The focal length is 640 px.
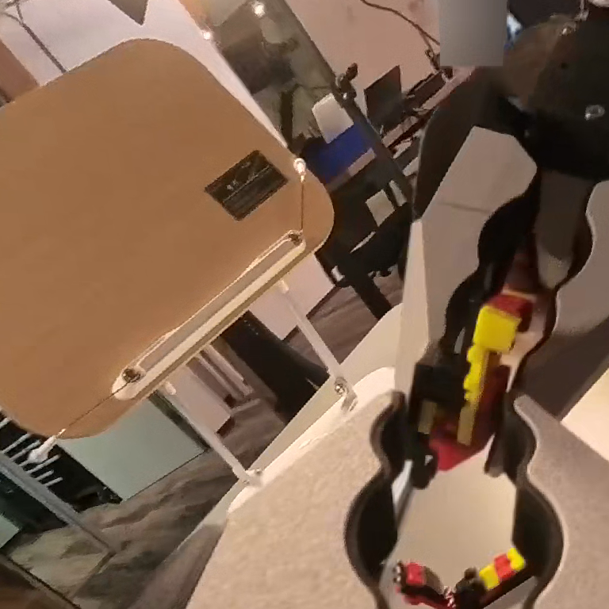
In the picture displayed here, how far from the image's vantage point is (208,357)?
5286 millimetres

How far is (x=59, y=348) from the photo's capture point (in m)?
0.561

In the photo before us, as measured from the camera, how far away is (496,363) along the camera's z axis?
0.129 m

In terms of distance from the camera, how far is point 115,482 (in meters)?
4.977

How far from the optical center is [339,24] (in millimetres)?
5661

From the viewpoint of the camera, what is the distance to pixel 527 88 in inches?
8.21

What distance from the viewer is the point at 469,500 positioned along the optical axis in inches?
14.52

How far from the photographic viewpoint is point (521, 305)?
13.1 cm

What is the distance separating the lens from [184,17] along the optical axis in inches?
208.80
